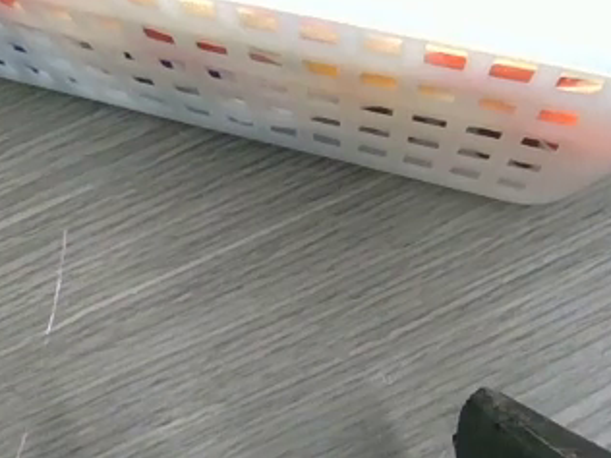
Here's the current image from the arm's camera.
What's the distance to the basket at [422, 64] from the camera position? Its depth is about 145mm.
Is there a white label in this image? no
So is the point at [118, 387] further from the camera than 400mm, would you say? no
